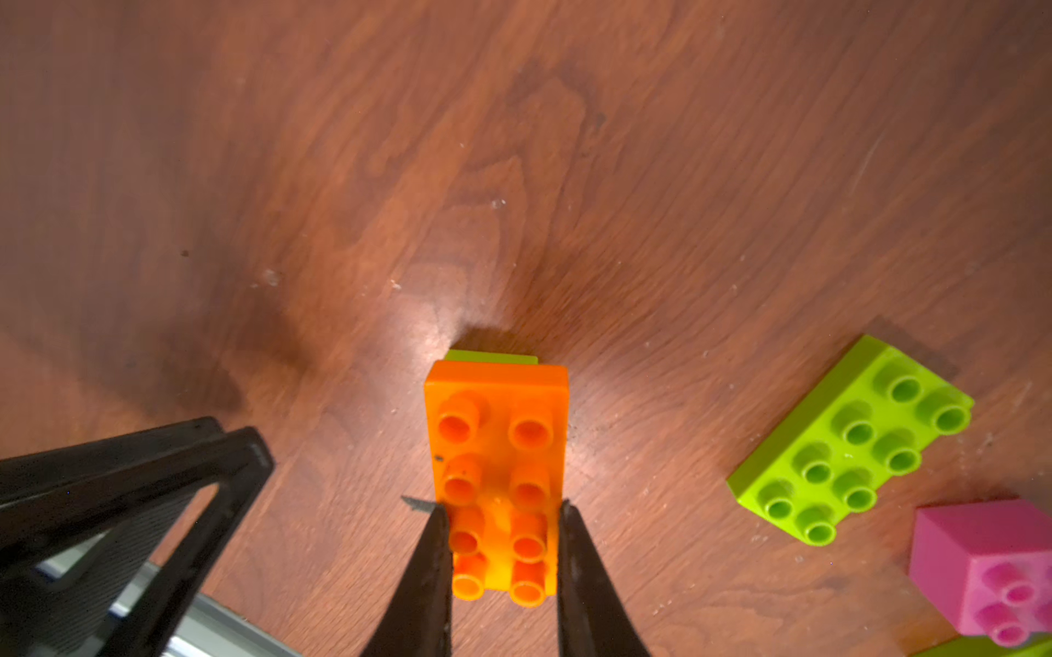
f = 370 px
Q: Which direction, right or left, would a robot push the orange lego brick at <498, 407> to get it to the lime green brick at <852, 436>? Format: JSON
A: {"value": "right"}
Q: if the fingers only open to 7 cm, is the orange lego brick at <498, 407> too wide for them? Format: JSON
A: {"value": false}
